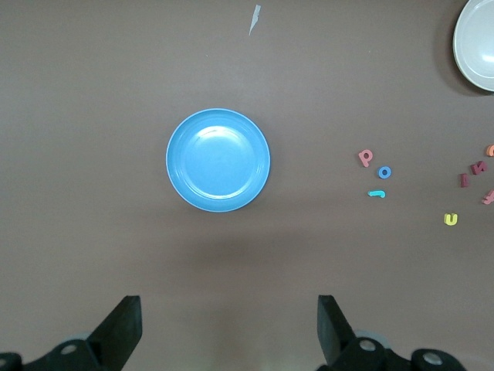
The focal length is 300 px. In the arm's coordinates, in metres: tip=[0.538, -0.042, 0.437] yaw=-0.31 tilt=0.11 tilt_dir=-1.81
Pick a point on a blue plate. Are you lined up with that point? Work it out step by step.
Blue plate: at (219, 159)
Where the gripper would land: (242, 176)
Error right in the image ≈ -0.043 m
Error up in the image ≈ 0.033 m
Image right, in the arm's axes = (cos(yaw), sin(yaw)) = (cos(-0.31), sin(-0.31)) = (0.952, -0.305)
Image up, in the arm's axes = (-sin(yaw), cos(yaw)) = (0.305, 0.952)
Move = error right * image right + error up * image up = -0.043 * (0.952, -0.305) + 0.033 * (0.305, 0.952) = (-0.031, 0.045) m
Target = tip + move = (0.538, -0.042) + (-0.031, 0.045) = (0.507, 0.003) m
Length of the move = sqrt((-0.031)^2 + 0.045^2) = 0.055 m
Lined up (within 0.02 m)? 0.055 >= 0.02, so no
